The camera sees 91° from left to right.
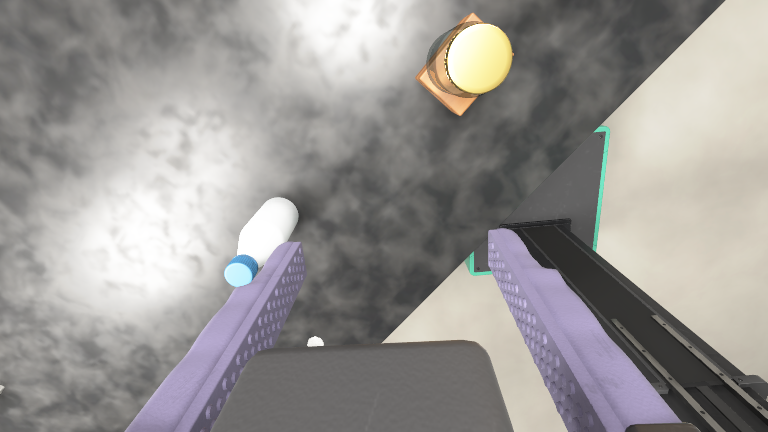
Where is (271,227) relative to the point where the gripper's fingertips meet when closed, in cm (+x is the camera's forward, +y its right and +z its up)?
(23.4, -12.4, 0.4)

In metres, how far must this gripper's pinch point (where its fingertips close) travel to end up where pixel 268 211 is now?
0.298

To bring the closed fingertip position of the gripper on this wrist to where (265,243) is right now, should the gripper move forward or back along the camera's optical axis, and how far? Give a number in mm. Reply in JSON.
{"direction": "forward", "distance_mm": 215}

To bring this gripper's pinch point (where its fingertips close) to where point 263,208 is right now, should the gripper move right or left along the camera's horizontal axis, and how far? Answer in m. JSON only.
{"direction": "left", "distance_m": 0.146}

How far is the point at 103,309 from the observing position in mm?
539

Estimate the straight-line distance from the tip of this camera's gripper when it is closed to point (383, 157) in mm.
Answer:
313

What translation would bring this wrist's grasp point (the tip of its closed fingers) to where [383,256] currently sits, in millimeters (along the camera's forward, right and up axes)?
(349, -6, -39)

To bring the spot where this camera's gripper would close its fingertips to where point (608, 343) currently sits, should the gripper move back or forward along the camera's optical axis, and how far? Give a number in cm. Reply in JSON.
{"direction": "back", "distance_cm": 7.7}

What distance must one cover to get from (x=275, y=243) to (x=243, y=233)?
0.113ft

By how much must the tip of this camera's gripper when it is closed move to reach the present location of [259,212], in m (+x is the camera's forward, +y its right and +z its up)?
(0.265, -0.147, 0.020)

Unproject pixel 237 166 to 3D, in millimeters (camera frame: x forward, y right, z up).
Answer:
(469, -182, 61)

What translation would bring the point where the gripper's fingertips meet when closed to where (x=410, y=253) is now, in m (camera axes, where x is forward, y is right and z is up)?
(0.348, 0.031, -0.035)

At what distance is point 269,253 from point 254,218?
0.053 metres

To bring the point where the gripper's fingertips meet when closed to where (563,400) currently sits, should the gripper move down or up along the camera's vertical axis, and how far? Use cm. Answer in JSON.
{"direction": "down", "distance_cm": 2.7}

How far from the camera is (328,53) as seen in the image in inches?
16.76

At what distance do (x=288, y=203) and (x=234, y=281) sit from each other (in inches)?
5.91

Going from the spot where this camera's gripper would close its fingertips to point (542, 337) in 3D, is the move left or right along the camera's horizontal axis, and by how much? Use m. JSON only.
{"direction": "right", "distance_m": 0.037}

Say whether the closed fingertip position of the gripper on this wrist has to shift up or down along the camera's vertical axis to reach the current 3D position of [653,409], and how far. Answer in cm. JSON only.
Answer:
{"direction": "down", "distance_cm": 2.1}

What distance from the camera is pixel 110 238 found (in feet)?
1.643

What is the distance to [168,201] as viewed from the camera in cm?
48.4
